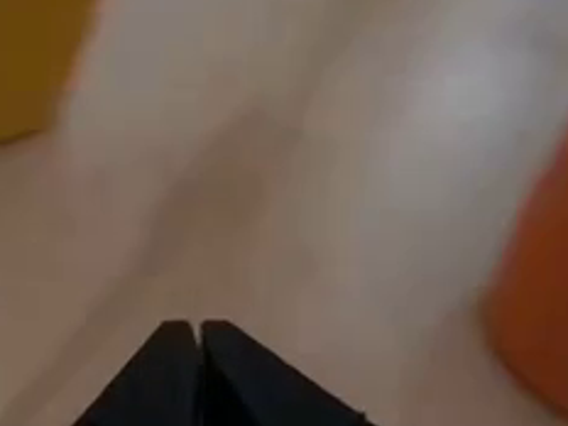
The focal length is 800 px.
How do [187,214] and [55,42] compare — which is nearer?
[55,42]

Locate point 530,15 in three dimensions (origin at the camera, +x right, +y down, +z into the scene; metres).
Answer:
(0.106, -0.087, 0.379)

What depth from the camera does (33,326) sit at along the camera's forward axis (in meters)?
0.178

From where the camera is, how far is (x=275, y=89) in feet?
0.911

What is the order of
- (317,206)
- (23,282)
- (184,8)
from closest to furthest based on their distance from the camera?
(23,282) → (317,206) → (184,8)

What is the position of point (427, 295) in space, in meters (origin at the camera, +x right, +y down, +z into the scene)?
(0.038, 0.023, 0.231)

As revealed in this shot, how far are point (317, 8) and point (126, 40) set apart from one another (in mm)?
91

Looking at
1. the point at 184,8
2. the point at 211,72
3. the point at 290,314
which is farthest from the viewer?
the point at 184,8

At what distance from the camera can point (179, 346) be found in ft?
0.307

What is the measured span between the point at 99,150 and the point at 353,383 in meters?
0.097

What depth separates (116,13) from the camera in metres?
0.281

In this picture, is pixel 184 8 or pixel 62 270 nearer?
pixel 62 270

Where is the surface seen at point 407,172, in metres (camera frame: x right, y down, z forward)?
(0.038, -0.013, 0.268)

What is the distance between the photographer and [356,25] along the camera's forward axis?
12.88 inches

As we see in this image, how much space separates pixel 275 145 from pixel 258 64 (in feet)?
0.144

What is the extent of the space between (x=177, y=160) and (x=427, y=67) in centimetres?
12.6

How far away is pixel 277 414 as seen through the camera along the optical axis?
3.01 inches

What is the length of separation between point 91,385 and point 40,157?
75 millimetres

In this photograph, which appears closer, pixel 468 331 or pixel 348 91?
pixel 468 331

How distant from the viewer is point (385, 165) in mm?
268

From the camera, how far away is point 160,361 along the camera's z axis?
0.291ft

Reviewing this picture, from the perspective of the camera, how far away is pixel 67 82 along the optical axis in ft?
0.714
